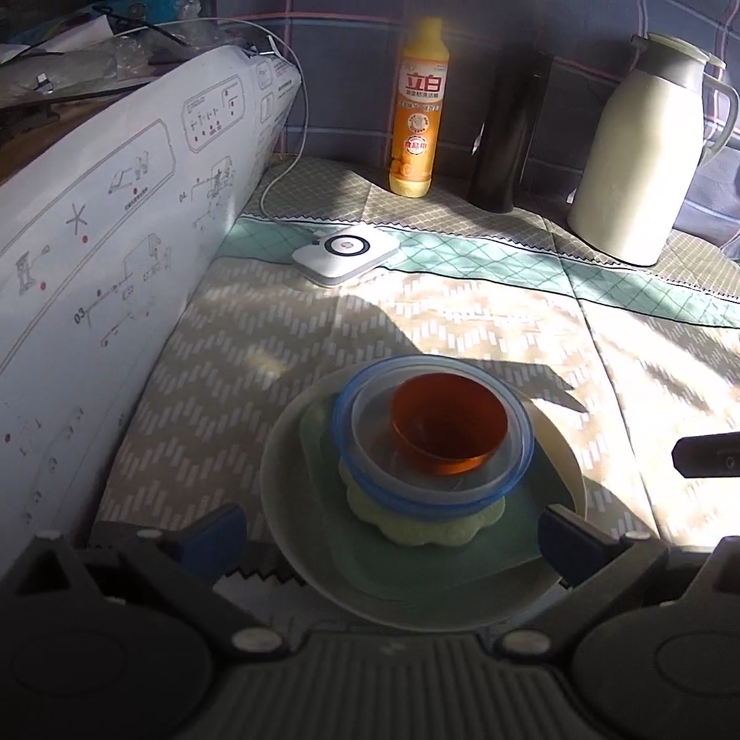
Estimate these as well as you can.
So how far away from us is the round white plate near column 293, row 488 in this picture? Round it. 10 inches
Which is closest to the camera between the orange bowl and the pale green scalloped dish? the pale green scalloped dish
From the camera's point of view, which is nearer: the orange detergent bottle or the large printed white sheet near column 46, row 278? the large printed white sheet
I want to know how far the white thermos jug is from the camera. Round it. 17 inches
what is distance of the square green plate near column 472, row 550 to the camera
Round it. 9 inches
